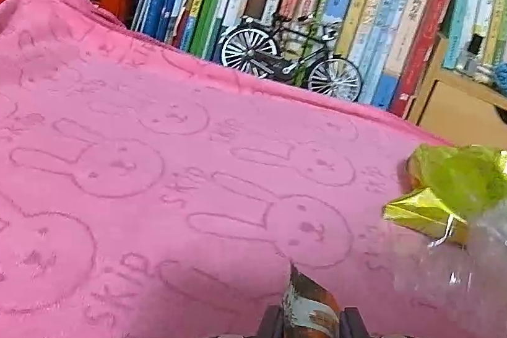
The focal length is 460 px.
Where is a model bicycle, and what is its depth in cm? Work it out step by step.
Pixel: (251, 46)
Opposite edges: (229, 30), (353, 63)
Apparent span = √((353 − 229)² + (63 − 30)²) = 128 px
Actual span ≈ 15.3 cm
Distance = focal length × actual span / apparent span = 460 × 15.3 / 128 = 55.0 cm
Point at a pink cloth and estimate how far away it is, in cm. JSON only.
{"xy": [41, 183], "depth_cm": 24.6}
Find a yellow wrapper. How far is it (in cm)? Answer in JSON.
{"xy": [457, 183], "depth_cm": 36.3}
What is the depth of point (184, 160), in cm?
32.0
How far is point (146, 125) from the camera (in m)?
0.346
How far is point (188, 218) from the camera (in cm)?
26.7
